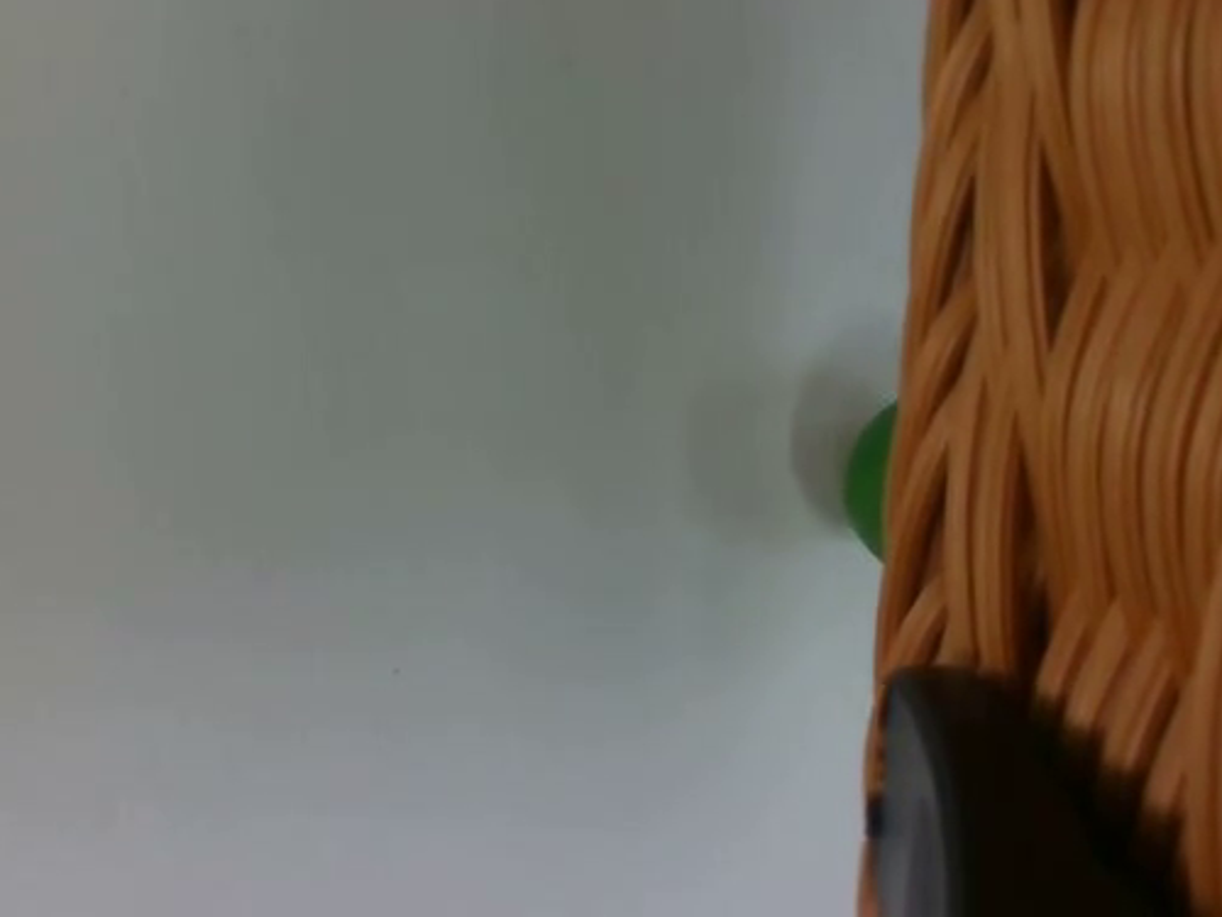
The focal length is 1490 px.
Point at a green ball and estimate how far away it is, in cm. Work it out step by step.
Position in the image: (856, 492)
Endpoints: (862, 540), (873, 418)
Size in the image = sqrt((873 - 862)^2 + (540 - 418)^2) = 122 px
True size ≈ 2.9 cm
Distance from the camera = focal length * true size / size in the image = 1490 * 2.9 / 122 = 35.4 cm
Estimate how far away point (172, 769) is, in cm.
27.6
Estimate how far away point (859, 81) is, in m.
0.34
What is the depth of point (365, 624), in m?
0.29
